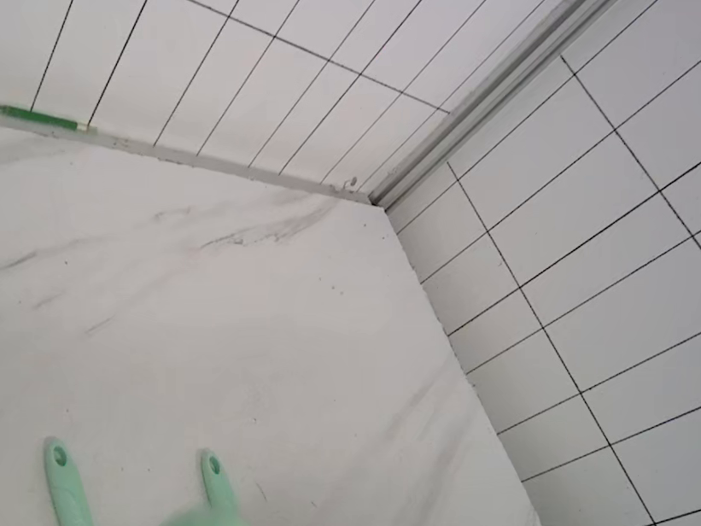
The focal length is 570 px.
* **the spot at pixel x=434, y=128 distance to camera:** 31.4in
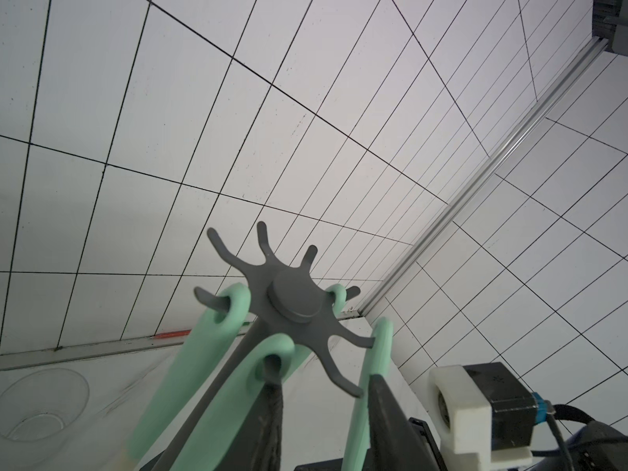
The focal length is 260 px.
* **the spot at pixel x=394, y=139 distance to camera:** 19.5in
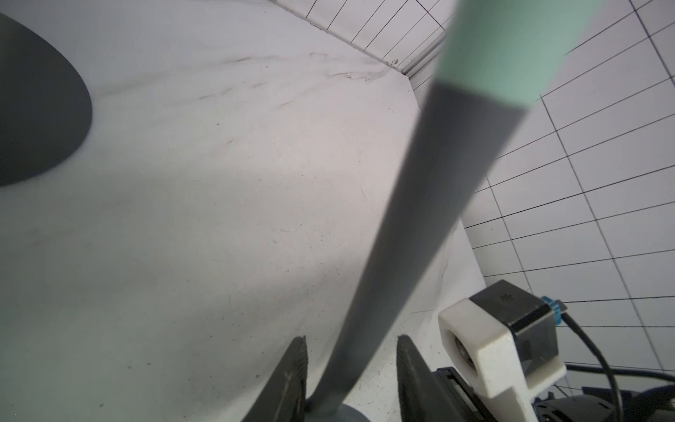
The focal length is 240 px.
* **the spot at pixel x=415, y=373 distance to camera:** 2.7in
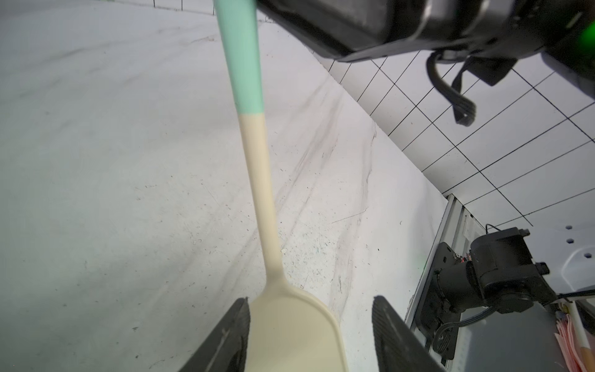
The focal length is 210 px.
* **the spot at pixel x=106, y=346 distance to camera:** 6.5in
